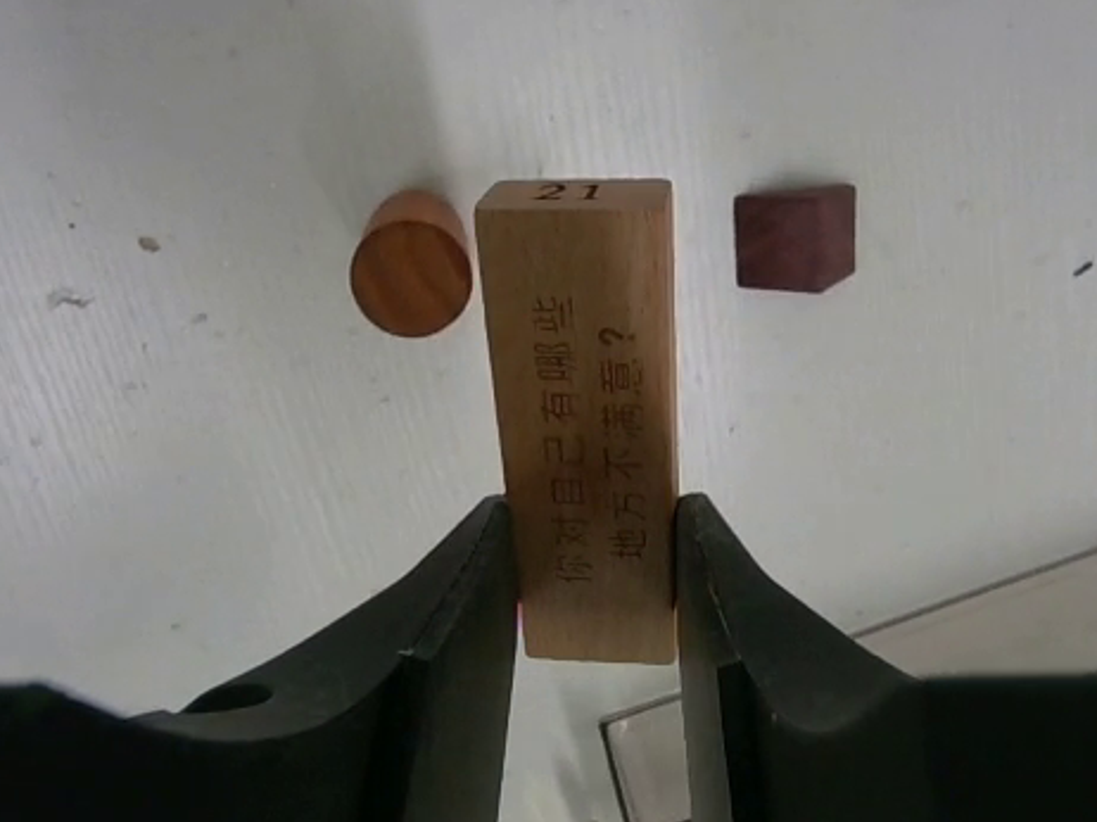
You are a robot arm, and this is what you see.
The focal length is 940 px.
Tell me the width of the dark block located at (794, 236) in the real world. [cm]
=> 3.7
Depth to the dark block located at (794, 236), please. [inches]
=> 11.3
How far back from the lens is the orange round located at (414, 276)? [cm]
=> 22.3
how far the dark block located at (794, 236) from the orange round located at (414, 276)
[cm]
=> 12.1
